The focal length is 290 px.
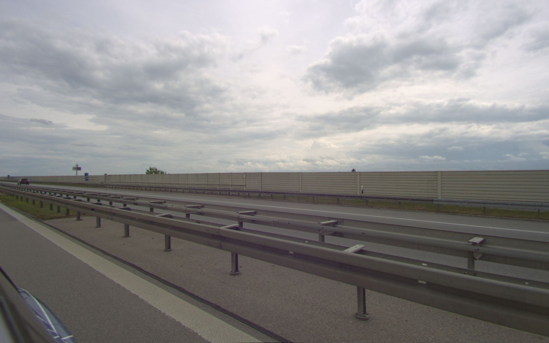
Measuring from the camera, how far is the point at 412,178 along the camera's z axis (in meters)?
17.6

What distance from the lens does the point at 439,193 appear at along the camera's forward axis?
54.6 feet

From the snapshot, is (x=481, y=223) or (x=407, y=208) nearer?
(x=481, y=223)

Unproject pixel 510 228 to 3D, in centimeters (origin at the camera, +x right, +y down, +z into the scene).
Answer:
(832, 194, 988)

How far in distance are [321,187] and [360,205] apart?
4.36 meters

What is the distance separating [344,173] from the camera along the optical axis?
68.0 ft

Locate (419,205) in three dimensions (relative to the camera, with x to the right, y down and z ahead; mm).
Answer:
(8735, 2018, 16757)

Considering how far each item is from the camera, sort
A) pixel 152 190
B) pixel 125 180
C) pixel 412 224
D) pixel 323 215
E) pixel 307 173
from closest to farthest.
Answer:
1. pixel 412 224
2. pixel 323 215
3. pixel 307 173
4. pixel 152 190
5. pixel 125 180

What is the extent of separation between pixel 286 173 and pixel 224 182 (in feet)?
25.7

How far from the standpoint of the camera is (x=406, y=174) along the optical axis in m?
17.9

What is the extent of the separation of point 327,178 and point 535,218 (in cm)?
1171

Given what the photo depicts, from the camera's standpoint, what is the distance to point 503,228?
380 inches

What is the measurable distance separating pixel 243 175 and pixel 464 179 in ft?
57.0

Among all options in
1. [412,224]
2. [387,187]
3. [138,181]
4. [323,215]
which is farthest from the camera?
[138,181]

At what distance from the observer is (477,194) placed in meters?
15.4

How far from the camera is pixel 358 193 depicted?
19998mm

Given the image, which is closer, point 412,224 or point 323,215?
point 412,224

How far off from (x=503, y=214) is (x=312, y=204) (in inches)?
416

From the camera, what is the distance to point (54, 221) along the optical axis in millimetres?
9630

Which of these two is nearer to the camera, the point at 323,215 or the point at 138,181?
the point at 323,215

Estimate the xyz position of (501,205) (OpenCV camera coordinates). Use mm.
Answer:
(10732, 1588, 13268)

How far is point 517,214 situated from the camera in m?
13.4

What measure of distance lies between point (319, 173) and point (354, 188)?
10.1 ft
